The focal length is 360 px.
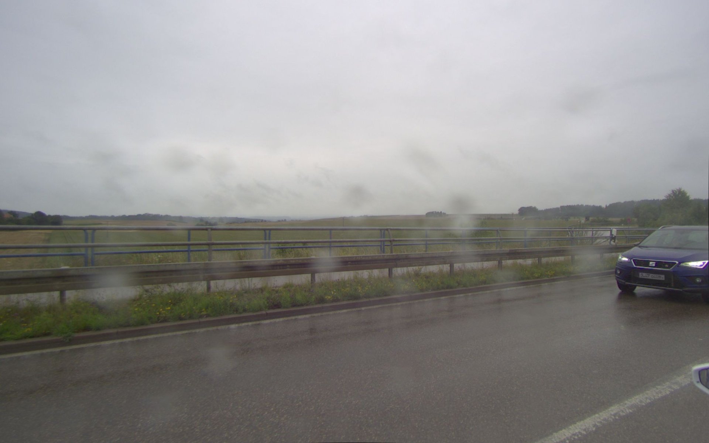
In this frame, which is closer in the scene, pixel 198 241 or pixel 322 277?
pixel 198 241

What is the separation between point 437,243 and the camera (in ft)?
49.7

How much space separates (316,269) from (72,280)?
3753 millimetres

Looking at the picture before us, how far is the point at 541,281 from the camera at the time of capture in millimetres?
9792

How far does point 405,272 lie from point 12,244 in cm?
734

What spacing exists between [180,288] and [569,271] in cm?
1045

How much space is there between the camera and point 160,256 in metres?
9.35

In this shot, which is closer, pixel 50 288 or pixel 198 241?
pixel 50 288

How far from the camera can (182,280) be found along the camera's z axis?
591 cm

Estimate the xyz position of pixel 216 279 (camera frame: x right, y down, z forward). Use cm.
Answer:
(-253, 95, 657)

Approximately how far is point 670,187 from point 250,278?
78.5 metres

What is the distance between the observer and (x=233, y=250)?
33.5 feet

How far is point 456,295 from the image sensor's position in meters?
8.17

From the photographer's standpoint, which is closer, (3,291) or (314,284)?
(3,291)

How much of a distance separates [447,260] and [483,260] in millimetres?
2384

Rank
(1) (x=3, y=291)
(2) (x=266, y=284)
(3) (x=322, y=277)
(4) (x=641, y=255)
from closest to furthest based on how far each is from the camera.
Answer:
(1) (x=3, y=291) → (2) (x=266, y=284) → (3) (x=322, y=277) → (4) (x=641, y=255)

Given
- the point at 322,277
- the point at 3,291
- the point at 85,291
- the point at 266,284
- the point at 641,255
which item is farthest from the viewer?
the point at 641,255

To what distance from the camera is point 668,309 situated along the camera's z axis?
7815 millimetres

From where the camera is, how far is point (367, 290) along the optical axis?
23.7 feet

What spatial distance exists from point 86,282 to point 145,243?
95 cm

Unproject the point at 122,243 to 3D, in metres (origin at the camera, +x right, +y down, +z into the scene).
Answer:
(-3.64, 0.28, 5.64)

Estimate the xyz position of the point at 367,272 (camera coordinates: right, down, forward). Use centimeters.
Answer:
(24, 105, 823)

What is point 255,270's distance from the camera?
642 centimetres
